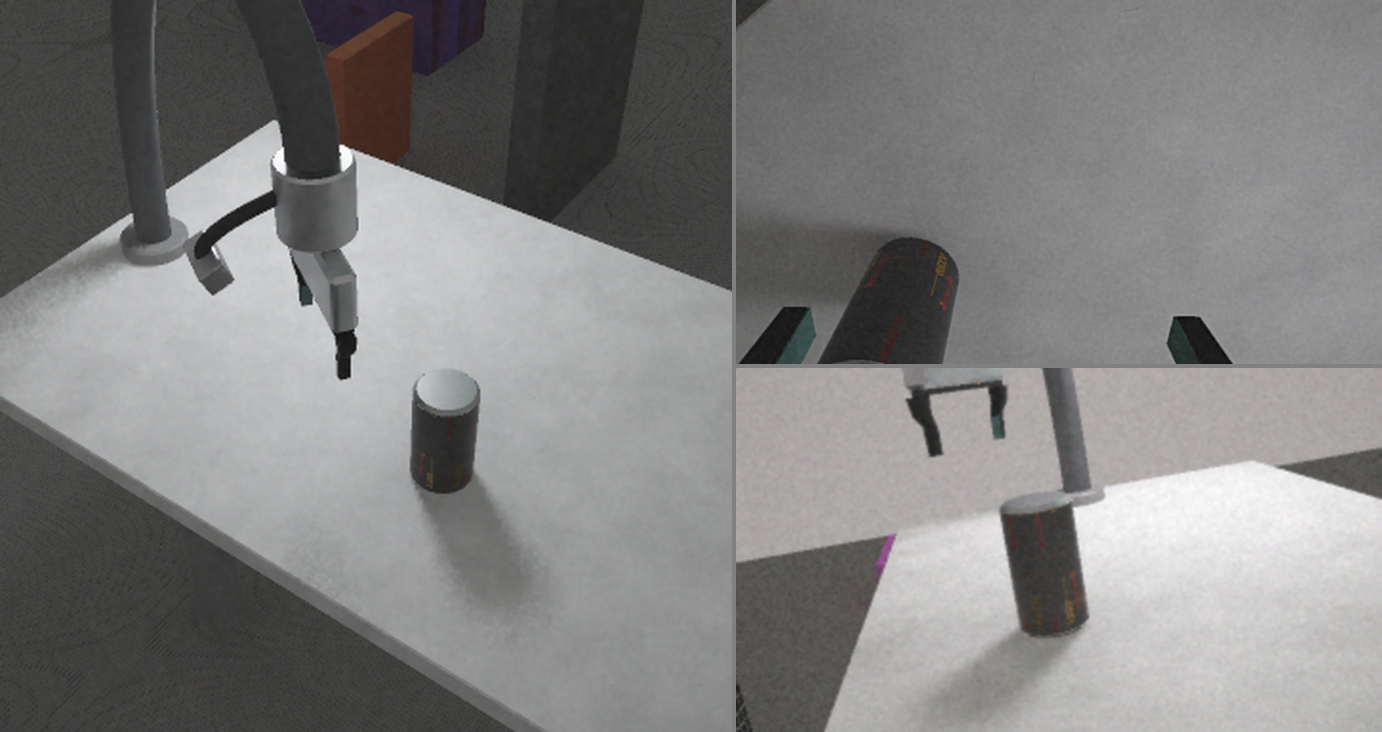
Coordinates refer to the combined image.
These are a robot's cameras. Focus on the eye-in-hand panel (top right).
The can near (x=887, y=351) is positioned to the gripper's left.
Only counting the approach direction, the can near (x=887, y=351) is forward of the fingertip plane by 2.3 in.
